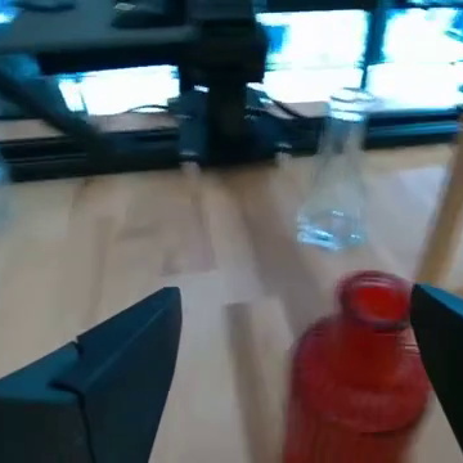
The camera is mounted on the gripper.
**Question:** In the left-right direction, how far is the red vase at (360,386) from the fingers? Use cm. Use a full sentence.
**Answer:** The side offset from the fingertips to the red vase at (360,386) works out to 2.7 cm to the right.

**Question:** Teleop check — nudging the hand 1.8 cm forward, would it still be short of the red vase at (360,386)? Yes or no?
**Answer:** yes

